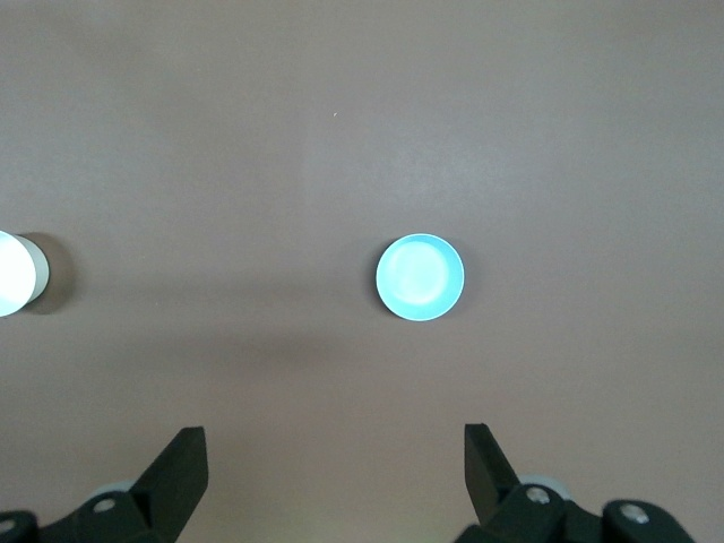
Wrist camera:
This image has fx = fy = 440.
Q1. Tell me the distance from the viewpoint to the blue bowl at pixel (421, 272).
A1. 63.4cm

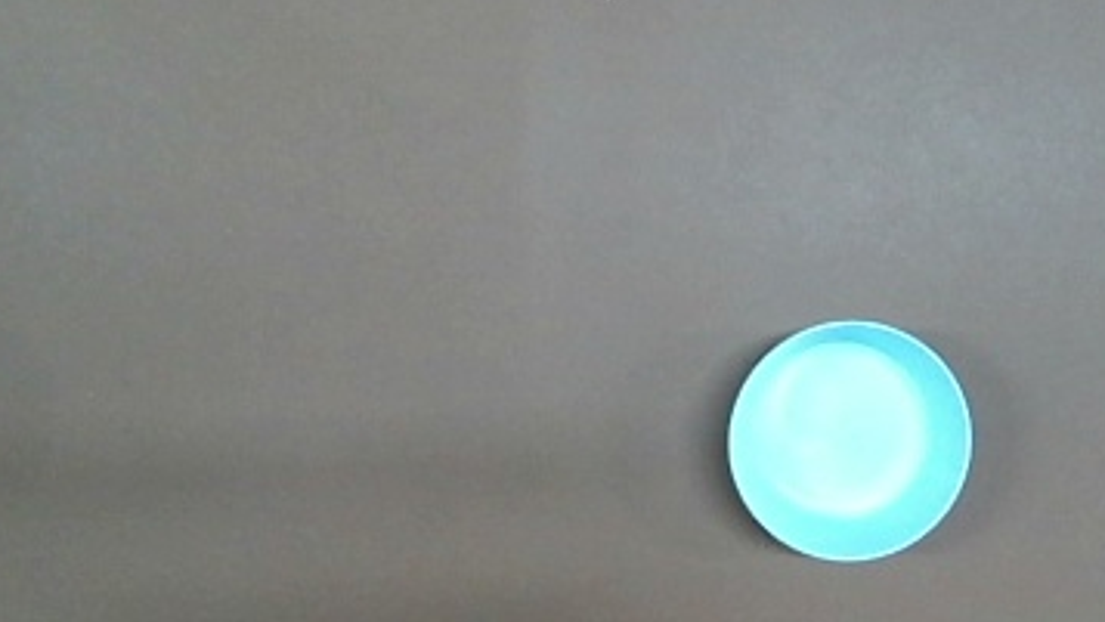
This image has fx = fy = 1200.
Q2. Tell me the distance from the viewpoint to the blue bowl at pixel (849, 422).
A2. 62.8cm

